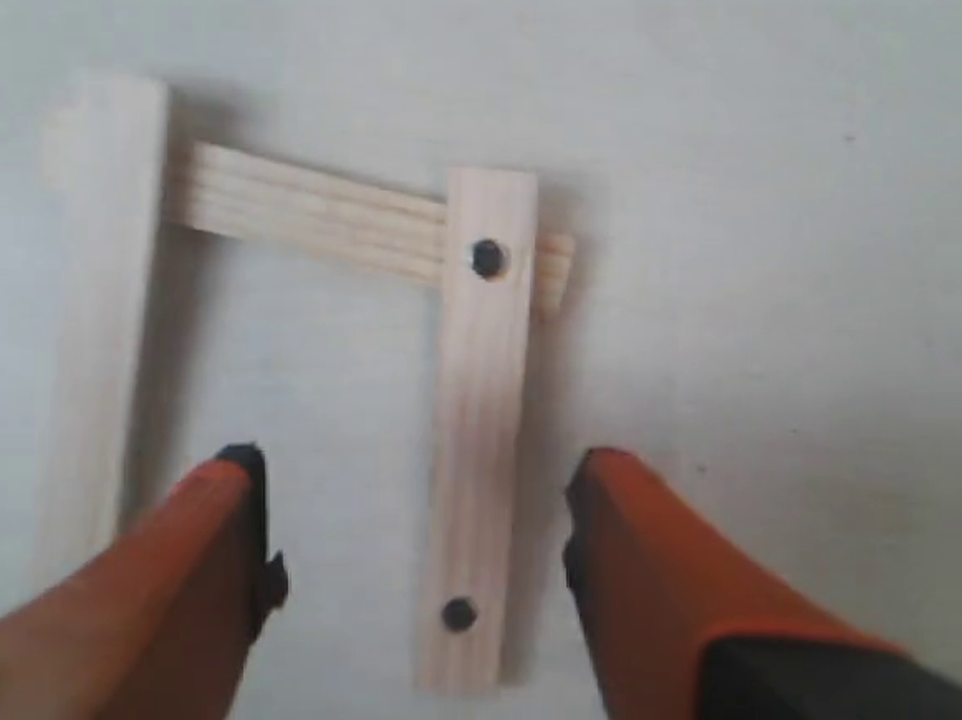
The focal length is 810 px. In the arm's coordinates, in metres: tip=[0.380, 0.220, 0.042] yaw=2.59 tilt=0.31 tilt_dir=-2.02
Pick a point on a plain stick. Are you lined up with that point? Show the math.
Plain stick: at (103, 307)
Where the gripper would land: (430, 431)
Offset right in the image ≈ -0.068 m
Offset up in the image ≈ 0.024 m
Image right, in the arm's axes = (cos(yaw), sin(yaw)) = (cos(2.59), sin(2.59)) = (-0.852, 0.524)
Image up, in the arm's axes = (-sin(yaw), cos(yaw)) = (-0.524, -0.852)
Move = offset right × image right + offset up × image up = -0.068 × (-0.852, 0.524) + 0.024 × (-0.524, -0.852) = (0.045, -0.056) m
Target = tip + move = (0.380, 0.220) + (0.045, -0.056) = (0.425, 0.164) m
Length of the move = √(0.045² + (-0.056)²) = 0.072 m
Lined up (within 0.02 m)? 0.072 ≥ 0.02, so no
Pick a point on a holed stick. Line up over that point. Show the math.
Holed stick: at (482, 424)
Where the gripper would land: (430, 431)
Offset right in the image ≈ 0.011 m
Offset up in the image ≈ 0.002 m
Image right, in the arm's axes = (cos(yaw), sin(yaw)) = (cos(2.59), sin(2.59)) = (-0.852, 0.524)
Image up, in the arm's axes = (-sin(yaw), cos(yaw)) = (-0.524, -0.852)
Move = offset right × image right + offset up × image up = 0.011 × (-0.852, 0.524) + 0.002 × (-0.524, -0.852) = (-0.010, 0.004) m
Target = tip + move = (0.380, 0.220) + (-0.010, 0.004) = (0.370, 0.224) m
Length of the move = √((-0.010)² + 0.004²) = 0.011 m
Lined up before the move (within 0.02 m)? 0.011 < 0.02, so yes
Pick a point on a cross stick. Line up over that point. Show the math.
Cross stick: at (318, 212)
Where the gripper would land: (430, 431)
Offset right in the image ≈ -0.025 m
Offset up in the image ≈ 0.044 m
Image right, in the arm's axes = (cos(yaw), sin(yaw)) = (cos(2.59), sin(2.59)) = (-0.852, 0.524)
Image up, in the arm's axes = (-sin(yaw), cos(yaw)) = (-0.524, -0.852)
Move = offset right × image right + offset up × image up = -0.025 × (-0.852, 0.524) + 0.044 × (-0.524, -0.852) = (-0.002, -0.051) m
Target = tip + move = (0.380, 0.220) + (-0.002, -0.051) = (0.378, 0.169) m
Length of the move = √((-0.002)² + (-0.051)²) = 0.051 m
Lined up before the move (within 0.02 m)? 0.051 ≥ 0.02, so no
